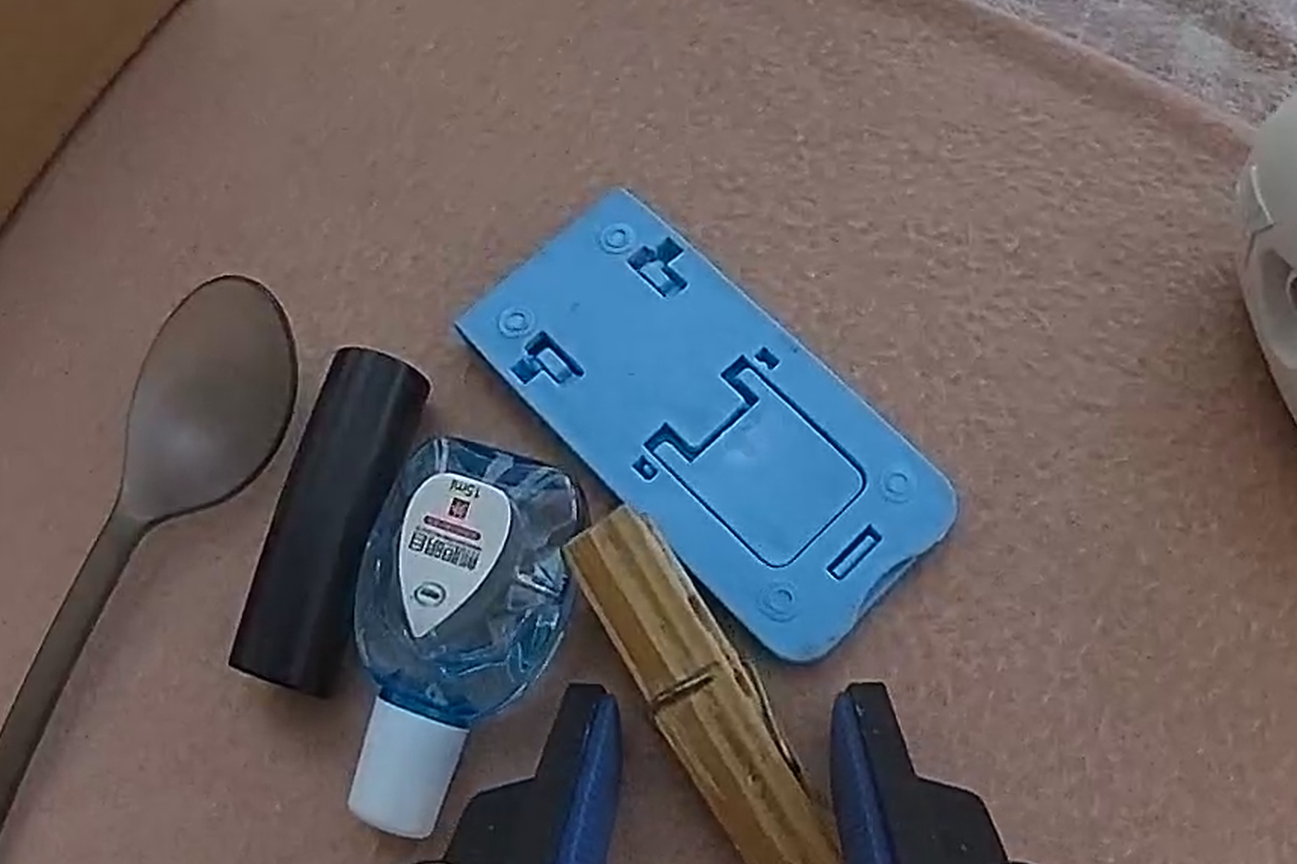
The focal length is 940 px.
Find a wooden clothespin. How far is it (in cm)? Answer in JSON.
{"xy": [704, 699], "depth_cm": 11.5}
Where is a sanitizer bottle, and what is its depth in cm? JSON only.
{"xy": [460, 590], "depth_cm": 11.9}
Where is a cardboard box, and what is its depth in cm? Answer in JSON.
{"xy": [32, 2], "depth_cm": 14.3}
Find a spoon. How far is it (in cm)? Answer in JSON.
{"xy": [217, 385], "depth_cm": 14.0}
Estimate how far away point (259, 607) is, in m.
0.12
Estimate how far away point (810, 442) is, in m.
0.14
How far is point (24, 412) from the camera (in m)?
0.15
